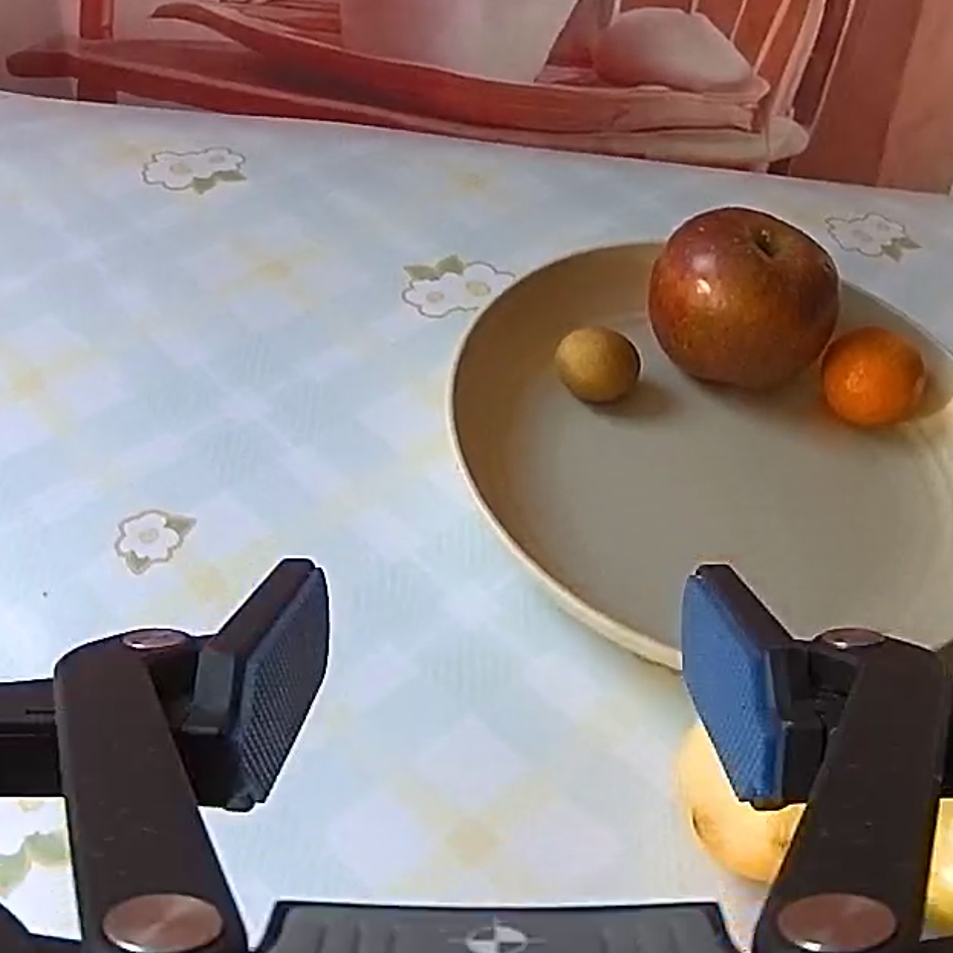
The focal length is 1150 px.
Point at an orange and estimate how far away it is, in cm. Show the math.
Pixel: (874, 375)
Edge pixels: (873, 328), (873, 427)
Size in pixels = 427 - 328 = 99 px
Actual size: about 3.5 cm
Distance = focal length * actual size / size in pixels = 1150 * 3.5 / 99 = 40.7 cm
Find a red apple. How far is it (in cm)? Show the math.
Pixel: (738, 285)
Edge pixels: (649, 282), (837, 313)
Size in pixels = sqrt((837 - 649)^2 + (313 - 282)^2) = 191 px
Actual size: about 6.7 cm
Distance = focal length * actual size / size in pixels = 1150 * 6.7 / 191 = 40.3 cm
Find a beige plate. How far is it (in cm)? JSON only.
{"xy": [900, 526], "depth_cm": 36.5}
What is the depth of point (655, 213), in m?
0.507
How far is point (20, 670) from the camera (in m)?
0.290
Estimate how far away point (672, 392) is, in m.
0.403
